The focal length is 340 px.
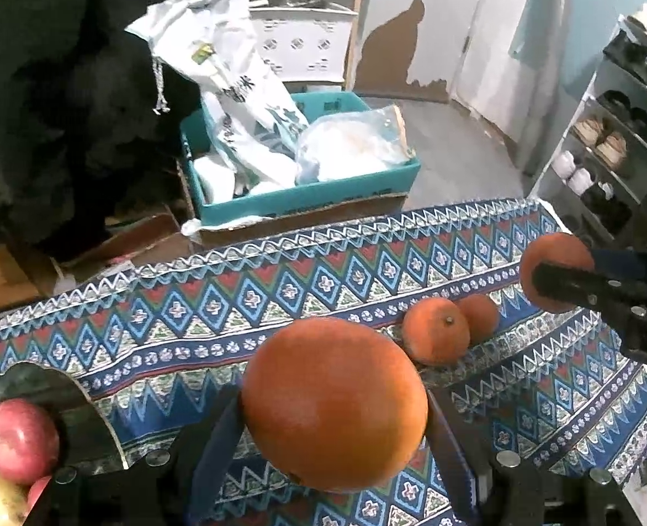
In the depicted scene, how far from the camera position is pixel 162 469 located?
6.4 cm

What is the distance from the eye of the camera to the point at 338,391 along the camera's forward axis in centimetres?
8.9

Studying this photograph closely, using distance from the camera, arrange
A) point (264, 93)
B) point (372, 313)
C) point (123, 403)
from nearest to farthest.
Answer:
point (123, 403) < point (372, 313) < point (264, 93)

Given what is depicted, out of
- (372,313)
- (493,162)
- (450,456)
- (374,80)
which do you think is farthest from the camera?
(374,80)

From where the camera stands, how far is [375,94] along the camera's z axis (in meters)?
1.551

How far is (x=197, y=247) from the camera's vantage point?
1.505 feet

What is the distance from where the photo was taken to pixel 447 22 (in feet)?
4.202

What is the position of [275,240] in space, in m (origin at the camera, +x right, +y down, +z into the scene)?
(-0.048, -0.023, 0.341)

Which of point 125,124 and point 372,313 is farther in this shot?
point 125,124

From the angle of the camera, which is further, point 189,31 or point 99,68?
point 99,68

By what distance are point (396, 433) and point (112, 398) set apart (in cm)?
25.0

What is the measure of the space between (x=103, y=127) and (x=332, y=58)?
1.470 ft

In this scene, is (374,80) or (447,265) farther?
(374,80)

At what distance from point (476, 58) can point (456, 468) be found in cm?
189.7

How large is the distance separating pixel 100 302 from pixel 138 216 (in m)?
0.489

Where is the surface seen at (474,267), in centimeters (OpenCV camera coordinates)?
(18.1, 0.2, 37.9)

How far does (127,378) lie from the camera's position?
23.1cm

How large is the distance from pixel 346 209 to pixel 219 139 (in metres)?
0.217

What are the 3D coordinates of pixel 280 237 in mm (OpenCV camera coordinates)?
(-44, -26, 343)

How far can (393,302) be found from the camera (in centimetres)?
33.5

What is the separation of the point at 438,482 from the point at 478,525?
0.215 meters

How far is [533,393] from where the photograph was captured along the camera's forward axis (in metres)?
0.285

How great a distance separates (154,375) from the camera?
232mm
